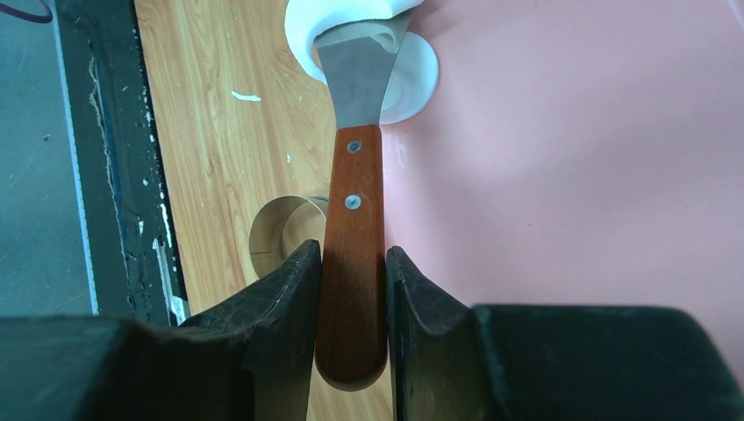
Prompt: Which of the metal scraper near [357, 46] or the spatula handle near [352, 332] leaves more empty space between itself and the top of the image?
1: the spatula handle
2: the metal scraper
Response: 1

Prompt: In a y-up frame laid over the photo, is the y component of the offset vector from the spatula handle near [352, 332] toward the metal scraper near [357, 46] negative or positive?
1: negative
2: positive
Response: 2

